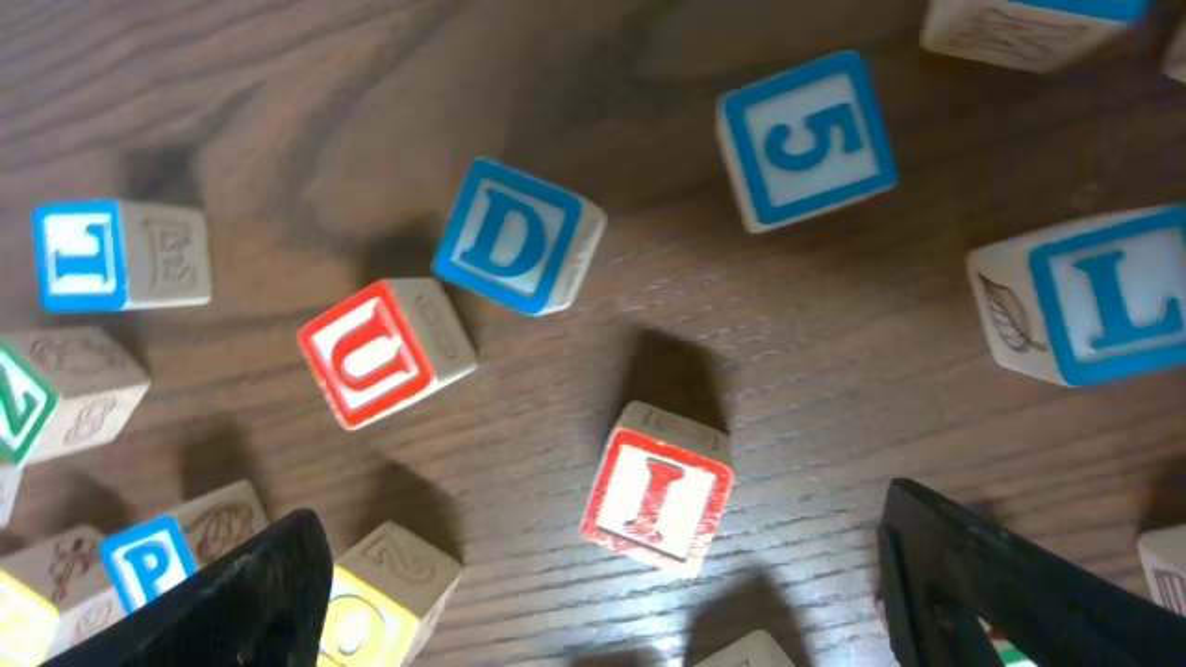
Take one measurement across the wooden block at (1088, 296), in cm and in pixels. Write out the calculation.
Actual span ≈ 3.2 cm
Edge pixels: (1073, 223), (1107, 380)
Span in pixels = √((1107 - 1073)² + (380 - 223)²) = 161 px
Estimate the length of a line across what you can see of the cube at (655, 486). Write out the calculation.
Actual span ≈ 3.0 cm
Edge pixels: (600, 466), (723, 512)
Span in pixels = √((723 - 600)² + (512 - 466)²) = 131 px
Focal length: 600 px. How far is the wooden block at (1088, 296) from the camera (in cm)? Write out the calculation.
Depth = focal length · actual span / span in pixels = 600 · 3.2 / 161 = 11.9 cm
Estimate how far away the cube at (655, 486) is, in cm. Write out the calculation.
Depth = focal length · actual span / span in pixels = 600 · 3.0 / 131 = 13.7 cm
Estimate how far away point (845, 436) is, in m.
0.160
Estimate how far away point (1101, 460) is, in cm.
14.8
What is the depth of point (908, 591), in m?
0.091
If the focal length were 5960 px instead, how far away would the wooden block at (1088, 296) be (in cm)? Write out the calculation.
Depth = focal length · actual span / span in pixels = 5960 · 3.2 / 161 = 118.5 cm
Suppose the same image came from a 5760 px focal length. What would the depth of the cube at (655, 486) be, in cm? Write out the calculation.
Depth = focal length · actual span / span in pixels = 5760 · 3.0 / 131 = 131.9 cm
